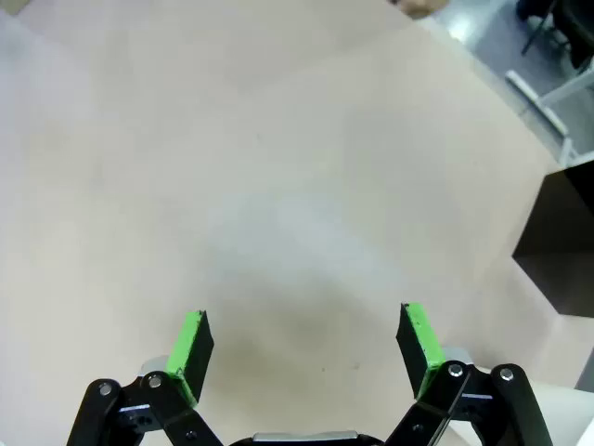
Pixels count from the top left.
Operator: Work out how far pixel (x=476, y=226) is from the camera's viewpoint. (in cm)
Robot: 28.6 centimeters
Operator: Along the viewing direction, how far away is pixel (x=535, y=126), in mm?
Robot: 1351 millimeters
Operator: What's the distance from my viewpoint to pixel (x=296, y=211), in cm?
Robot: 26.0 centimeters
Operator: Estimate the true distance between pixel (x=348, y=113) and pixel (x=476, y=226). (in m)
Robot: 0.156 meters
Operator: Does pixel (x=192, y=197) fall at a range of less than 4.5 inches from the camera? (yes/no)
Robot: no
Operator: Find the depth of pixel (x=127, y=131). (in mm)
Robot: 243 millimeters
